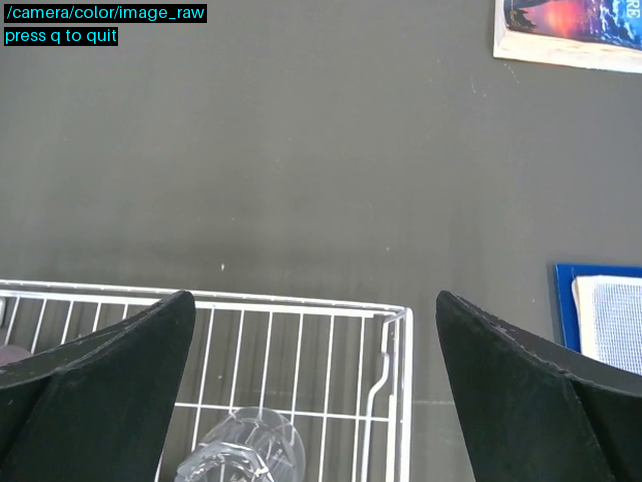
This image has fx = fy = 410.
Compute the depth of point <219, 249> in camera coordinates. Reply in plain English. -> I'd estimate 16.4 in.
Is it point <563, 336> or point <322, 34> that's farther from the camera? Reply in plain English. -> Farther: point <322, 34>
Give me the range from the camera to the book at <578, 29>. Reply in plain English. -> That's 17.5 in.
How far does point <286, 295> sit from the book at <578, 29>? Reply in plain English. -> Best guess: 17.0 in.
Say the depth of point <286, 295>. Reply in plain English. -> Estimated at 15.8 in.
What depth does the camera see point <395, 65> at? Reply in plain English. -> 18.5 in.
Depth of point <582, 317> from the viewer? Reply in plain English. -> Close to 14.5 in.
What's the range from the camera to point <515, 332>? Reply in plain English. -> 4.0 in from the camera.
